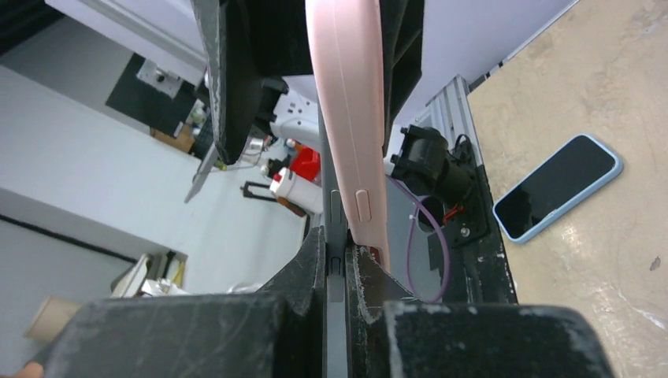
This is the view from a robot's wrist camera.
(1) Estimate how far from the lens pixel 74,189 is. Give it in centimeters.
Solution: about 230.9 cm
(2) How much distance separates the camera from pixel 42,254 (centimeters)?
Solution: about 222.4 cm
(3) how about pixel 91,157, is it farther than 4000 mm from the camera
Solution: no
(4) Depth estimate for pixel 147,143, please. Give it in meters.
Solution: about 2.817 m
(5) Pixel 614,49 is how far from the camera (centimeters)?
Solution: about 44.6 cm
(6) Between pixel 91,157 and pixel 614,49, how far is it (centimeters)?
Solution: about 300.7 cm
